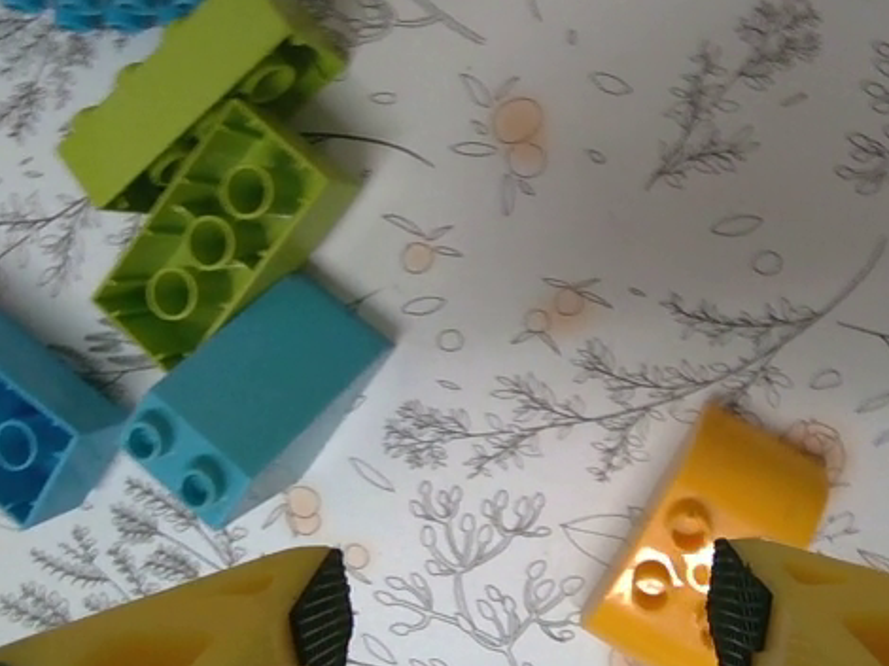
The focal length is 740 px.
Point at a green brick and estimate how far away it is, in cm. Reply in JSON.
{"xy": [256, 197], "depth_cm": 18.1}
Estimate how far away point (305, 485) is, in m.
0.198
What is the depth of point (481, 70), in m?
0.184
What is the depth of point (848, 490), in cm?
17.2
